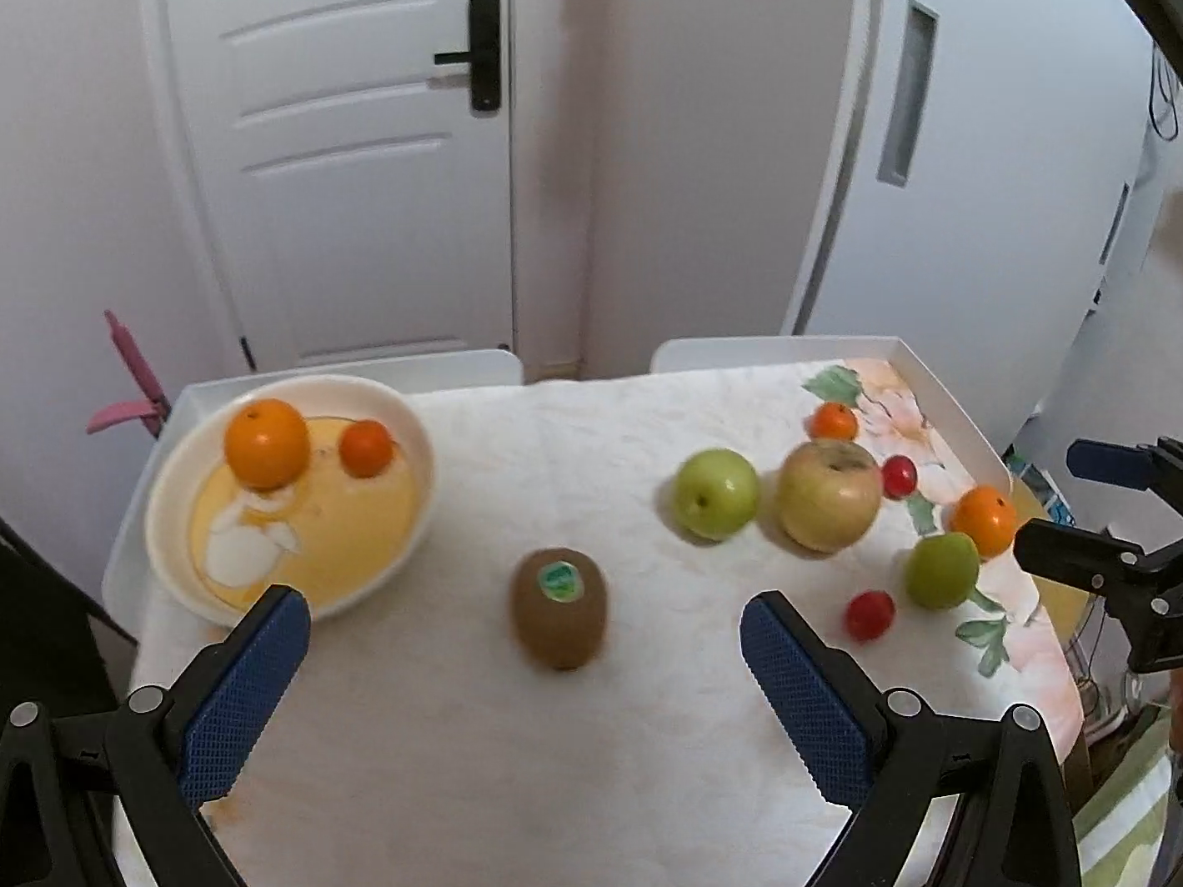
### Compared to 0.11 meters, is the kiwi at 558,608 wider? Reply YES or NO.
NO.

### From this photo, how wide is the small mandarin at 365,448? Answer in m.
Something like 0.038 meters.

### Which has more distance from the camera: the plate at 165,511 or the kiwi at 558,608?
The farther one is the plate.

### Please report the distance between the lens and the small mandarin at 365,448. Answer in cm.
That's 31.0 centimeters.

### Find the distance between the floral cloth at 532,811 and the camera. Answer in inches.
It's 7.5 inches away.

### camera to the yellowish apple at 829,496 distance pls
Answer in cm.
The yellowish apple at 829,496 sits about 25.2 centimeters away.

